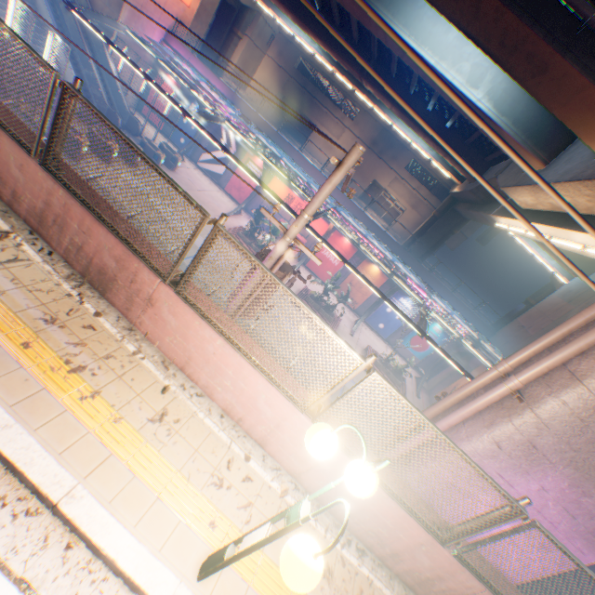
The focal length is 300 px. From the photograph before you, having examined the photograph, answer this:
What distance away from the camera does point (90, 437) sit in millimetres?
3229

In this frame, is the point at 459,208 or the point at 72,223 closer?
the point at 72,223

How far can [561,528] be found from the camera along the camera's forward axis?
512 centimetres

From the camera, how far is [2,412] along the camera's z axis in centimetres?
292

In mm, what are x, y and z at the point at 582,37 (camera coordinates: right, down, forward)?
(5874, -5357, 6133)

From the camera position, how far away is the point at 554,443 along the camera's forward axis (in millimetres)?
4727

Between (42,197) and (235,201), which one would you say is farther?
(235,201)

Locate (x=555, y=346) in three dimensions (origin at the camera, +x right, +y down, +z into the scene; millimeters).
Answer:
(4624, 875, 5332)

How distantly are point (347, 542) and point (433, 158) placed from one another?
29.2 metres

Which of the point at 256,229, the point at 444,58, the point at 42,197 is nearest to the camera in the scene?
the point at 42,197

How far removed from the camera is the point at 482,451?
5.18 metres

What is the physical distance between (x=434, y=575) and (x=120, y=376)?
5106 millimetres

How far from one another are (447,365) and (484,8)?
25.2 metres

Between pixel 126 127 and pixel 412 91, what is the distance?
71.8 ft

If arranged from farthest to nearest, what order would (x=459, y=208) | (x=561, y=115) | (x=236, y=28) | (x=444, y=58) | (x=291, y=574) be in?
1. (x=236, y=28)
2. (x=459, y=208)
3. (x=444, y=58)
4. (x=561, y=115)
5. (x=291, y=574)

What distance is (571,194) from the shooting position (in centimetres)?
898

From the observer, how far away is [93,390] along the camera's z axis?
355 centimetres

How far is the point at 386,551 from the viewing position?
14.1 feet

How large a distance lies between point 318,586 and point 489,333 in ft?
86.2

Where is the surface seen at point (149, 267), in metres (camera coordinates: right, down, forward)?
(-1.98, -0.40, 3.97)

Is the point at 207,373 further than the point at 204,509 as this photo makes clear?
Yes

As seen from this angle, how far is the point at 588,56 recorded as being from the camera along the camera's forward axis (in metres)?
6.18

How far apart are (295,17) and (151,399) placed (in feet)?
91.9
